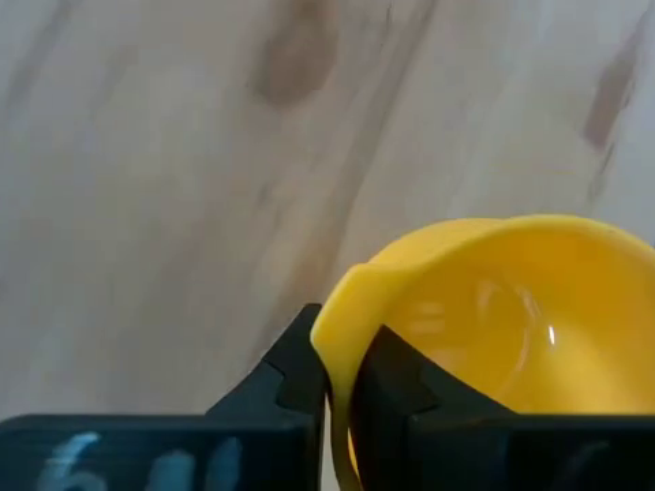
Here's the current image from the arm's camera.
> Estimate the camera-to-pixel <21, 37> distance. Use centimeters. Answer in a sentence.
That's 8.6cm.
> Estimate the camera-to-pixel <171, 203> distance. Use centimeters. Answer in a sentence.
That's 10.1cm.
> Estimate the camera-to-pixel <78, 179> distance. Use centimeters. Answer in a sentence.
That's 9.2cm.
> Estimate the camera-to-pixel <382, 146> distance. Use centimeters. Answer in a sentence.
That's 12.6cm.
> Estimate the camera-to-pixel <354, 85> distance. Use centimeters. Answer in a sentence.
That's 12.1cm.
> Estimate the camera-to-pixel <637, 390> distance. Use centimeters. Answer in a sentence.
That's 10.0cm.
